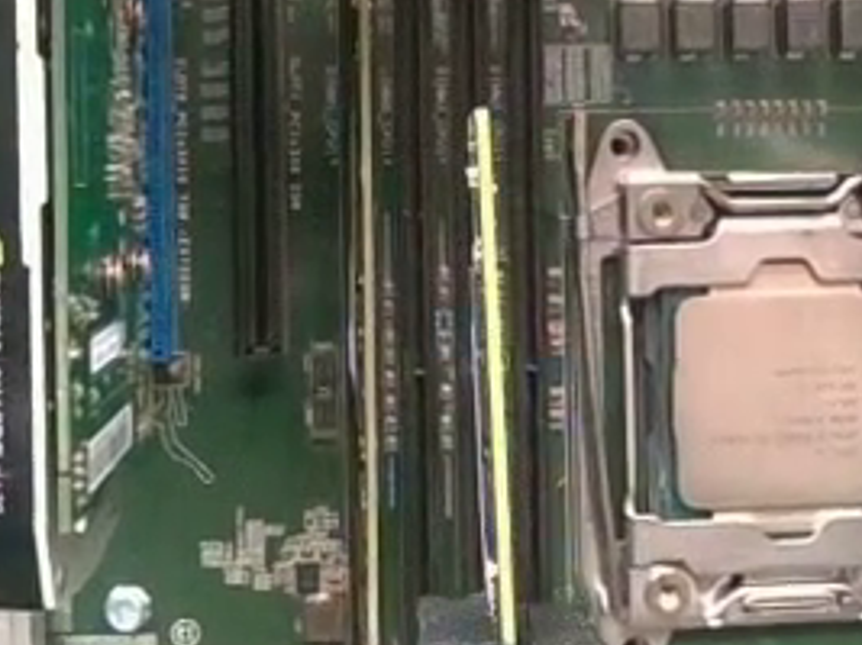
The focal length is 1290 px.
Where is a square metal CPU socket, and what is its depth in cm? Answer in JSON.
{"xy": [792, 375], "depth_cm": 23.3}
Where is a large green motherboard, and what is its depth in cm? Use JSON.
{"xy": [769, 37], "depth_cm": 23.9}
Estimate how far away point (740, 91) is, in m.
0.240
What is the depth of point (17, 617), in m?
0.219
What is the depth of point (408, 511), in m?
0.233
